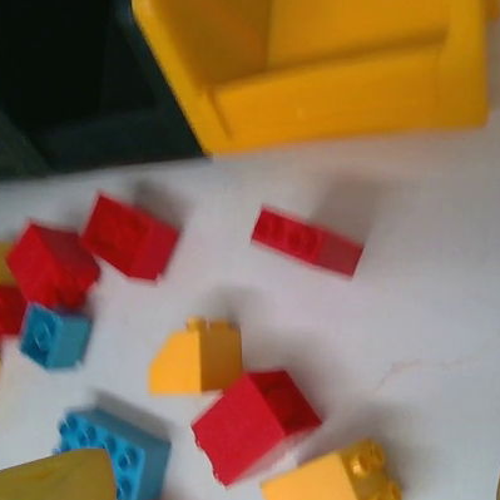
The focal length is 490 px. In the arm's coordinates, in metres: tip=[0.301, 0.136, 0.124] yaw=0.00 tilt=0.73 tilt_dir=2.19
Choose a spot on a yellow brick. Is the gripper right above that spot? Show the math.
Yellow brick: at (330, 499)
Where the gripper would land: (438, 411)
Error right in the image: about -0.032 m
Error up in the image: about -0.030 m
Image right, in the arm's axes = (cos(yaw), sin(yaw)) = (cos(0.00), sin(0.00)) = (1.000, 0.000)
Image up, in the arm's axes = (-sin(yaw), cos(yaw)) = (0.000, 1.000)
Move = error right * image right + error up * image up = -0.032 * (1.000, 0.000) + (-0.030) * (0.000, 1.000) = (-0.032, -0.030) m
New position = tip + move = (0.301, 0.136) + (-0.032, -0.030) = (0.269, 0.106) m
Length of the move = sqrt((-0.032)^2 + (-0.030)^2) = 0.044 m
Lined up (within 0.02 m)? 0.044 >= 0.02, so no
